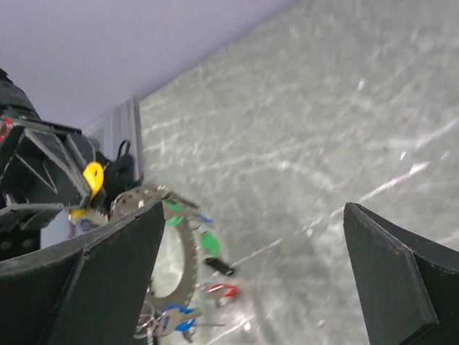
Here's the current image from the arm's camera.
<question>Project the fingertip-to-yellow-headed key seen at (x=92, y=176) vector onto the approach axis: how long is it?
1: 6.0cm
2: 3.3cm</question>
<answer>1</answer>
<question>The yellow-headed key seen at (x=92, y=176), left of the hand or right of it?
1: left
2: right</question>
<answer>1</answer>
